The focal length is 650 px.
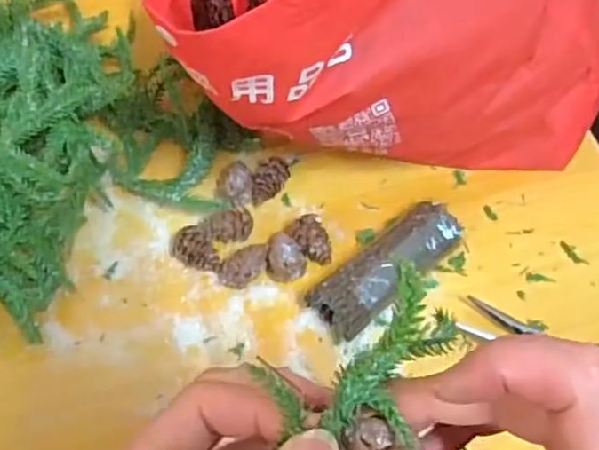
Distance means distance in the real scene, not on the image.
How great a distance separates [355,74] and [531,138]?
158 mm

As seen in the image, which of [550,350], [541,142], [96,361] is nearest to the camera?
[550,350]

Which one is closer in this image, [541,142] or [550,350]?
[550,350]

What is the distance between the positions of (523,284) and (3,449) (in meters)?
0.340

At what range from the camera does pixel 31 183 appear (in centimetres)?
39.2

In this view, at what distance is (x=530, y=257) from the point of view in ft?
1.448

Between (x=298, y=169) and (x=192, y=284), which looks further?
(x=298, y=169)

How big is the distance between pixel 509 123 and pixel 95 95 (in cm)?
28.7

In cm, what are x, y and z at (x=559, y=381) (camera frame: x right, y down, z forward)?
(6.2, 3.7, 15.6)

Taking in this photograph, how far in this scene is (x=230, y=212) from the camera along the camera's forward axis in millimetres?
433

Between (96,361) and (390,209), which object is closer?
(96,361)

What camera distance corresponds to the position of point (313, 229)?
1.403ft

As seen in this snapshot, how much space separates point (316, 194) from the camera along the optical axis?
0.465 metres

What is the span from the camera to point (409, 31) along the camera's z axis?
1.173 ft

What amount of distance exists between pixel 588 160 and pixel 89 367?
1.240 feet

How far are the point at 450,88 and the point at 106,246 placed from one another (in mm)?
249

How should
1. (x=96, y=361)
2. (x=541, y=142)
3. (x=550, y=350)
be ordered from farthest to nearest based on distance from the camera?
1. (x=541, y=142)
2. (x=96, y=361)
3. (x=550, y=350)

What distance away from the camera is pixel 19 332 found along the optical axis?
1.356ft

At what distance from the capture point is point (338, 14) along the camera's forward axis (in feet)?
0.981

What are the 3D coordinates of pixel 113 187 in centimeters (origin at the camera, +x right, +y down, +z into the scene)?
(-13.3, -2.7, 46.4)

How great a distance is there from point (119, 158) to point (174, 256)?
0.091 metres

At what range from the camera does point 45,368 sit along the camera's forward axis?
1.332 feet

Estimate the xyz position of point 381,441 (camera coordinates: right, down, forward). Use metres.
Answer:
(0.025, 0.066, 0.197)
